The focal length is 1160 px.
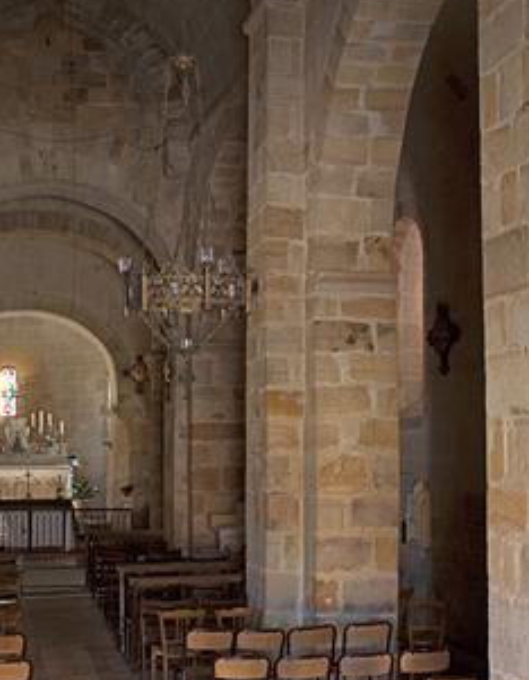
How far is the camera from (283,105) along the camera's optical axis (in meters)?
10.5

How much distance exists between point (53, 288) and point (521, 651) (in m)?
18.7

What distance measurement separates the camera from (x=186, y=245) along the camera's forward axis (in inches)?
636

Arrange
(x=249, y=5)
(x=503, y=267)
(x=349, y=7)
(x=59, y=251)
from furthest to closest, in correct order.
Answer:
(x=59, y=251) → (x=249, y=5) → (x=349, y=7) → (x=503, y=267)

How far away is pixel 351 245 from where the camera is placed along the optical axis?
1032 centimetres

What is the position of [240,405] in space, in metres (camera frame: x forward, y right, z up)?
(16.59, -0.34, -0.94)

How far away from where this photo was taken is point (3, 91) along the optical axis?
16.3m

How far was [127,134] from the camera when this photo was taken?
1679cm

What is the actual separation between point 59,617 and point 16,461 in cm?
1049

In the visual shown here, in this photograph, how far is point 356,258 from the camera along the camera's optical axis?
10.3m

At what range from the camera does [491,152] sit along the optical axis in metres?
5.74

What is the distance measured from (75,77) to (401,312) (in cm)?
579

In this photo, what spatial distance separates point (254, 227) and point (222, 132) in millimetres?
4325

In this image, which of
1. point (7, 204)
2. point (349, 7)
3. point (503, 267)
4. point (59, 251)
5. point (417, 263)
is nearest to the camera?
point (503, 267)

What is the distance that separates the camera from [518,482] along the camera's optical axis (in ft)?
17.8

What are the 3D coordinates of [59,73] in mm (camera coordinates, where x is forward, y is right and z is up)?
(16500, -2923, 3812)

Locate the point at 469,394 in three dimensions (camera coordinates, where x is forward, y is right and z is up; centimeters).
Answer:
(1336, 230, -62)

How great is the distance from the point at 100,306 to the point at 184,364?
22.9 feet

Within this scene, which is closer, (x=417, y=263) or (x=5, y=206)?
(x=417, y=263)

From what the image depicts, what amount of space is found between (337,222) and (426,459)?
14.9ft

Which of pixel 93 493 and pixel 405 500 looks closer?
pixel 405 500

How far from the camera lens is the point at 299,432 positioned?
10392mm

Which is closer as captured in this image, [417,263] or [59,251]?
[417,263]
